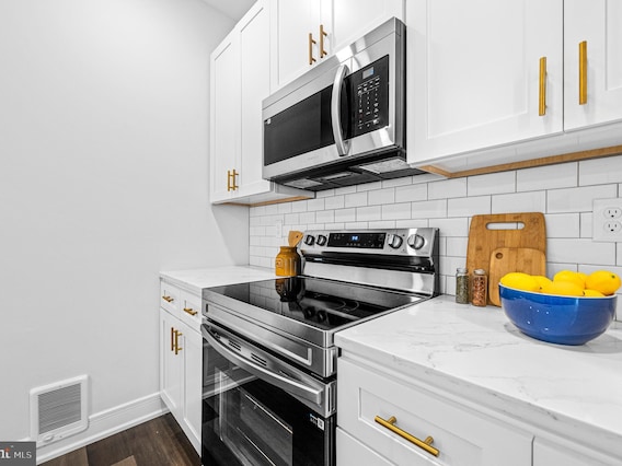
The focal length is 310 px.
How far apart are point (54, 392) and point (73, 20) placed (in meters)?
2.07

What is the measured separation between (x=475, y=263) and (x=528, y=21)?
774mm

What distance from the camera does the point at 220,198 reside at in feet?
7.12

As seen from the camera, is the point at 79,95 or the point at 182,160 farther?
the point at 182,160

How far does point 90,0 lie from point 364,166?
1928mm

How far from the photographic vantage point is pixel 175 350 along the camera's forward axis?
1.79m

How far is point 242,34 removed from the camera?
1.92 metres

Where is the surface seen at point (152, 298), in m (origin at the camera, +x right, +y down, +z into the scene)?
(-1.04, 0.43, 2.04)

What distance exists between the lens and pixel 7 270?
1565 mm

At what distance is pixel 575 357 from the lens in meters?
0.66

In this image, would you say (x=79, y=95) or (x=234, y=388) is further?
(x=79, y=95)

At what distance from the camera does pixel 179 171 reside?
2.17 meters

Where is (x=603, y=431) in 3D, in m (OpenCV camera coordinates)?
(0.41, 0.28, 0.43)

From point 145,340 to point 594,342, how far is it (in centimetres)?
221

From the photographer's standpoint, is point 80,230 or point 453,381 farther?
point 80,230

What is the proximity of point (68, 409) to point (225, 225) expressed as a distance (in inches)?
55.6

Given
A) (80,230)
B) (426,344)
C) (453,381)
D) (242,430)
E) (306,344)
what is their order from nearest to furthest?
(453,381)
(426,344)
(306,344)
(242,430)
(80,230)

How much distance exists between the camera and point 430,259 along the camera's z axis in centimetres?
128

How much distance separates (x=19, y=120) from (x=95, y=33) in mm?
690

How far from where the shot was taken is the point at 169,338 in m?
1.91

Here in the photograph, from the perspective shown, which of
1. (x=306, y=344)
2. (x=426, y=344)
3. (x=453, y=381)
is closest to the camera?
(x=453, y=381)

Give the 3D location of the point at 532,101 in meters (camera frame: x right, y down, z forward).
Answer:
(0.59, -0.35, 0.82)

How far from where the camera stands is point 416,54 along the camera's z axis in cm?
107
